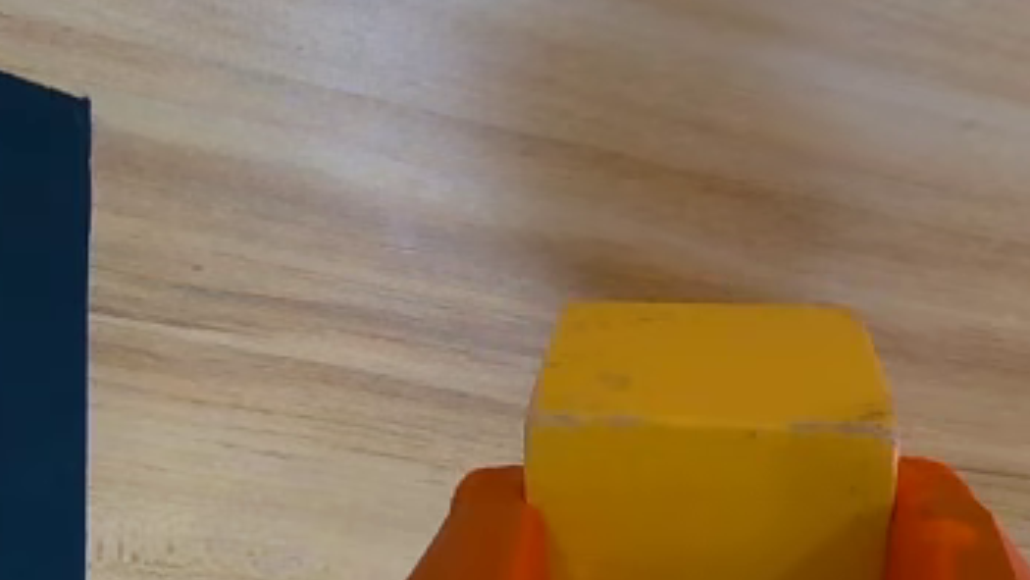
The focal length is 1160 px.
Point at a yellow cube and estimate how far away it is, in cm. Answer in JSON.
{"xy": [710, 446], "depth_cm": 12.4}
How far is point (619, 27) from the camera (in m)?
0.166
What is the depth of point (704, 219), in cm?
18.2
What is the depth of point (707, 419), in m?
0.124
